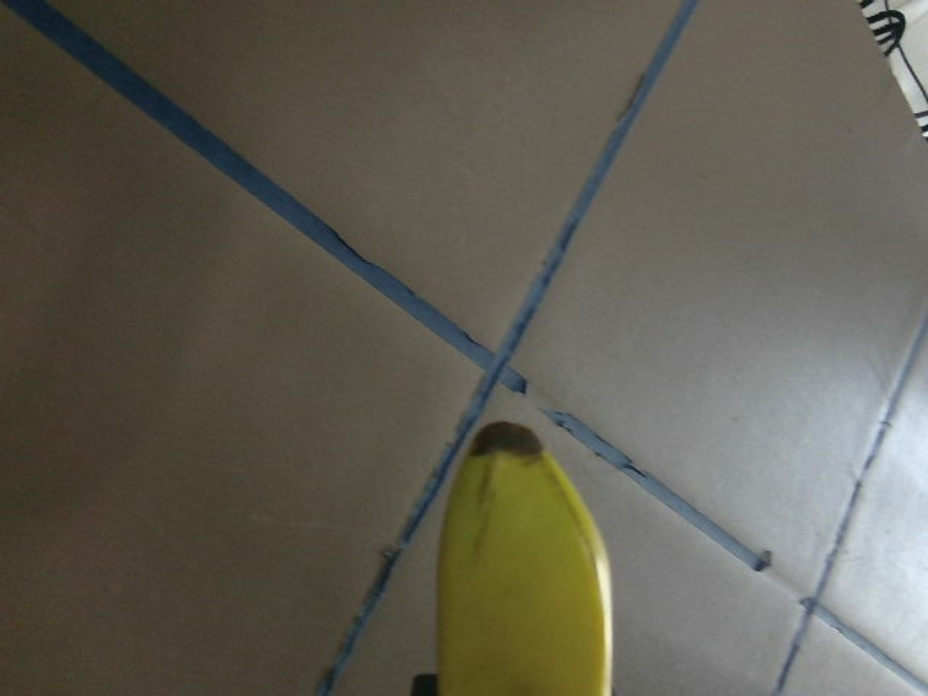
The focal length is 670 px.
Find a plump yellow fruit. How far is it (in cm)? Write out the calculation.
Location: (524, 564)
Edges: (440, 559), (606, 559)
Apparent size = 606 - 440 = 166 px
Real size: about 4.3 cm
Depth = focal length * real size / apparent size = 670 * 4.3 / 166 = 17.4 cm
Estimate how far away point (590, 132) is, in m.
0.38
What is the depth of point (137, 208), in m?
0.26
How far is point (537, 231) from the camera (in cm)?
36.9
